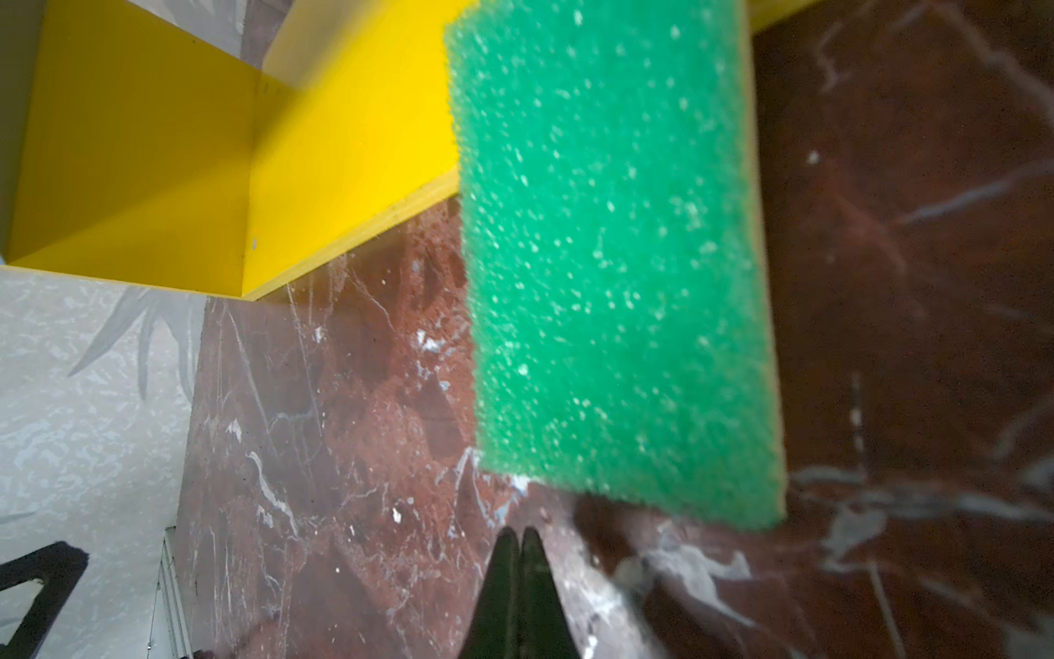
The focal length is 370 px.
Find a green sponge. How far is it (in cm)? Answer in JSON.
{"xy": [601, 94], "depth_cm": 7.5}
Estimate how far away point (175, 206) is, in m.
0.29
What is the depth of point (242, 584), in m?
0.29
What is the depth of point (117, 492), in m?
0.50
